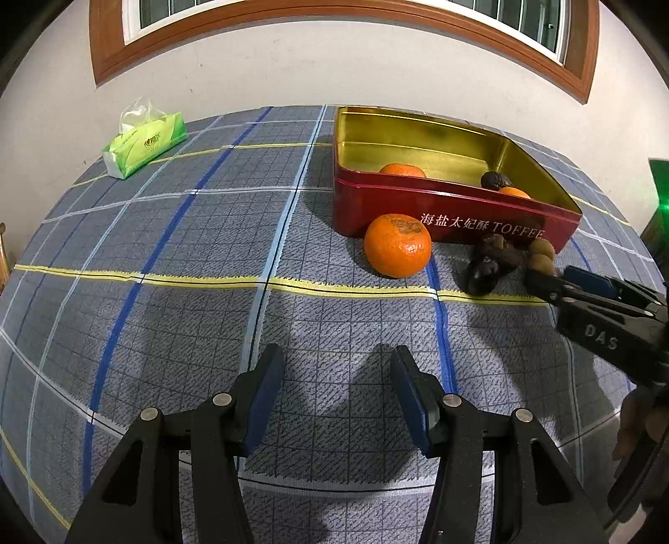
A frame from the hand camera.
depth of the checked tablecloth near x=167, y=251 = 17.1 centimetres
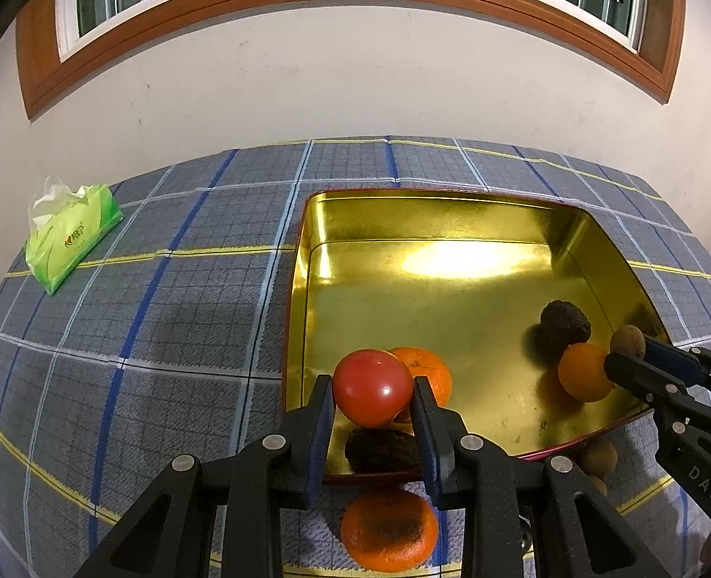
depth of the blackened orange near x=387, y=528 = 9.1 centimetres
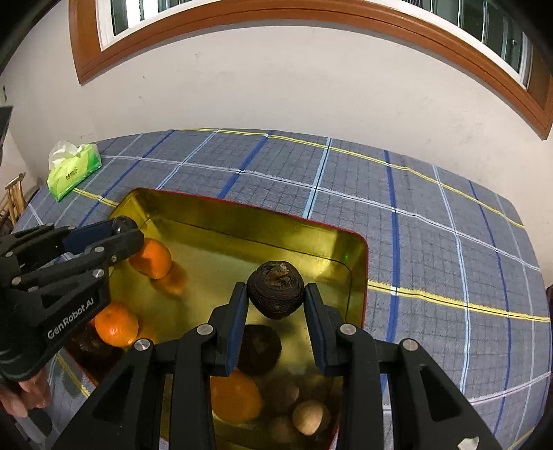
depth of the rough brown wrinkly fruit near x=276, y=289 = 11.2 centimetres
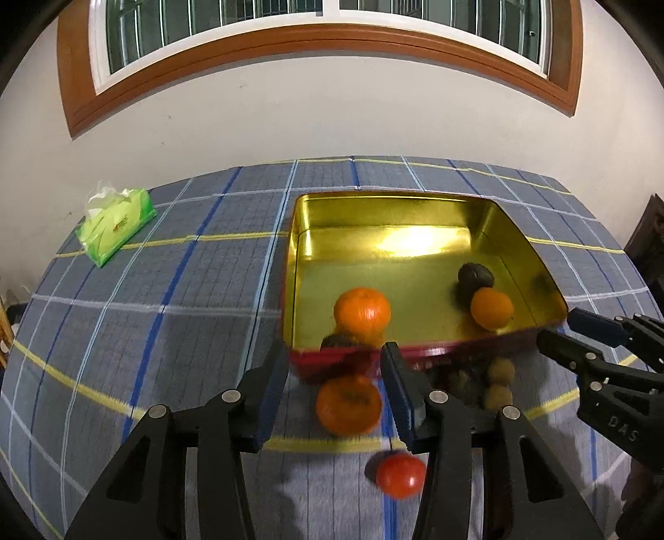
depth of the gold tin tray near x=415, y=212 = 27.5 centimetres
